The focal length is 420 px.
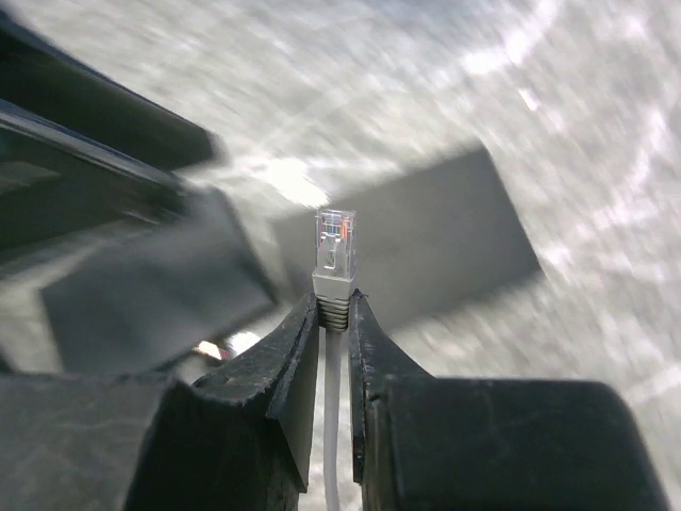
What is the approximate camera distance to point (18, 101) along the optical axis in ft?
0.490

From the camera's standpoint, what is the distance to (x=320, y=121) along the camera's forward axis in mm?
335

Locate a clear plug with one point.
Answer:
[335,243]

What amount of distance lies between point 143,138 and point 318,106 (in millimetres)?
199

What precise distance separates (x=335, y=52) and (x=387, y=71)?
4.8cm

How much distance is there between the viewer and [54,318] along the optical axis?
30.7 cm

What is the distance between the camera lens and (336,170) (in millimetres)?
325

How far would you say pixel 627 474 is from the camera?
1.16 inches

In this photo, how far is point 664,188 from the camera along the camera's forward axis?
289mm

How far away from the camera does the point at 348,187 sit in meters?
0.320

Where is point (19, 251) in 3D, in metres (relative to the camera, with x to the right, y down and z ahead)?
(-0.092, 0.000, 0.115)

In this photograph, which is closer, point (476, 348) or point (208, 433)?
point (208, 433)

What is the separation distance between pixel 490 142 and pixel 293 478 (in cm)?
28.6

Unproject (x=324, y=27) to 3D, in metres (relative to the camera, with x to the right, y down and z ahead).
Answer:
(-0.021, -0.192, 0.353)

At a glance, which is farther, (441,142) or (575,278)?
(441,142)

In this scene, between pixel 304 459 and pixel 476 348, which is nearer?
pixel 304 459

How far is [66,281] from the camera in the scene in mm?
313

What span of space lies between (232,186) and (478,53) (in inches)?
8.74
